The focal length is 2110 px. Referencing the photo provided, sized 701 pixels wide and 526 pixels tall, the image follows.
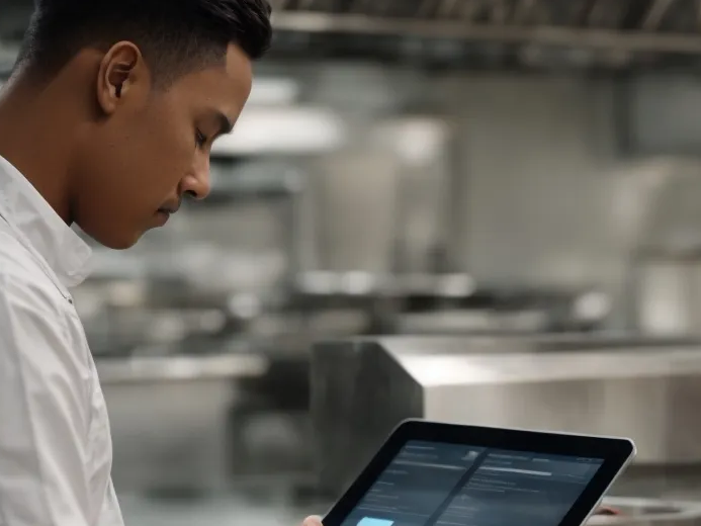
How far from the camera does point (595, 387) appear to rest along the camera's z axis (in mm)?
3647

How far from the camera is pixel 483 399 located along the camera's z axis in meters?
3.37

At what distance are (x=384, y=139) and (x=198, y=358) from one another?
7.44 feet

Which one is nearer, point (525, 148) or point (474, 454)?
point (474, 454)

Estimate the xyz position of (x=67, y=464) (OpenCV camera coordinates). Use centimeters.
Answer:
(-24, 17, 181)

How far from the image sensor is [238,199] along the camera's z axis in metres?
8.69

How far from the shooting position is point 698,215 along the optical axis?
9.87m

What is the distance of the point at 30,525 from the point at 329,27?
3687 millimetres

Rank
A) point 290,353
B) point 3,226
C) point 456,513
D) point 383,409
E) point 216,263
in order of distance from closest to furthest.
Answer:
point 3,226 < point 456,513 < point 383,409 < point 290,353 < point 216,263

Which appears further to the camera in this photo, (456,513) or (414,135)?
(414,135)

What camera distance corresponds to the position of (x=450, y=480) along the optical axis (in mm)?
2414

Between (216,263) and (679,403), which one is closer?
(679,403)

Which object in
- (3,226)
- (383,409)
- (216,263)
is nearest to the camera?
(3,226)

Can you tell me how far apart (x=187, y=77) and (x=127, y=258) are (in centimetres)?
652

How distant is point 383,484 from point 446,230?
6.81 m

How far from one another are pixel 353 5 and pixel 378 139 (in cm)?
359

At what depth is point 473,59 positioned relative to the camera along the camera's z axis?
857 cm

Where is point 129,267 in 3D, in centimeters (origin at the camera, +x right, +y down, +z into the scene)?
(-85, 2, 845)

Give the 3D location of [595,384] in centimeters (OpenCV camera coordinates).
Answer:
(42, 21, 365)

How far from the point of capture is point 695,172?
9.83 meters

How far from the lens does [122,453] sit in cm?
641

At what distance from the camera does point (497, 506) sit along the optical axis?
91.6 inches

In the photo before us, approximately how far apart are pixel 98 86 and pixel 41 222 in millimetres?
133
